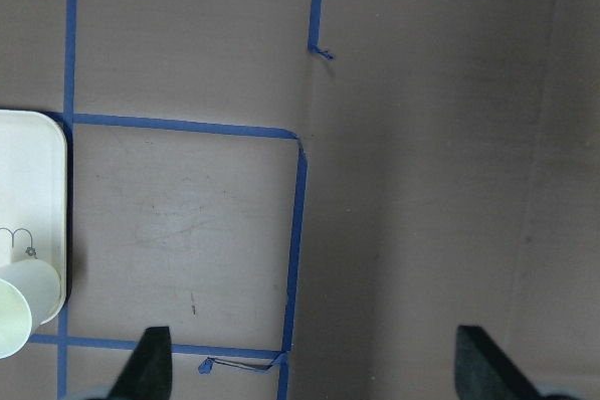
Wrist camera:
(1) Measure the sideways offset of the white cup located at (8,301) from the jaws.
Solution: Should be 29.8 cm left.
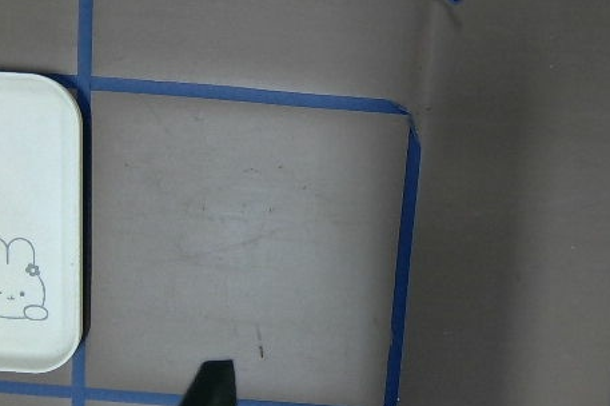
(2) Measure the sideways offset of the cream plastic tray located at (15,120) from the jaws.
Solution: Should be 28.0 cm left.
